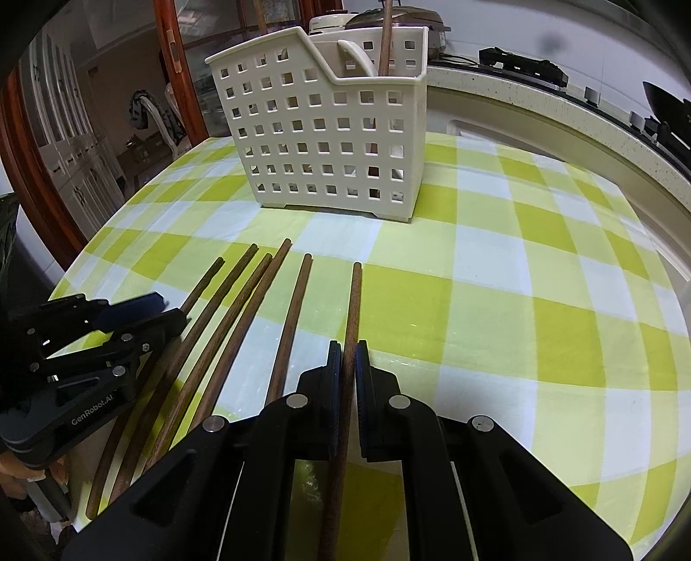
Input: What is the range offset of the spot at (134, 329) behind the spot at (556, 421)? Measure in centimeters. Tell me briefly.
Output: Roughly 2.3 centimeters farther from the camera.
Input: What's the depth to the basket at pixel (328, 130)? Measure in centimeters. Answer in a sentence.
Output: That's 15.3 centimeters.
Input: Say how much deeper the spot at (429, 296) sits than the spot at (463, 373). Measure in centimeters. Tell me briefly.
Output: by 3.2 centimeters
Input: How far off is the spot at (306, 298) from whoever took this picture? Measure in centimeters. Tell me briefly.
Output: Around 16.1 centimeters.
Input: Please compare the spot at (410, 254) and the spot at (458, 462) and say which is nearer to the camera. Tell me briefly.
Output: The spot at (458, 462), by the look of it.
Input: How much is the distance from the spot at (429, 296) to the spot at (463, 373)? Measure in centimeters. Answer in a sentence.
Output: They're about 5.1 centimeters apart.
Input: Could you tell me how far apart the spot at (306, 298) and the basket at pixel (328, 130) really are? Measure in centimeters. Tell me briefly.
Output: 11.1 centimeters or so.
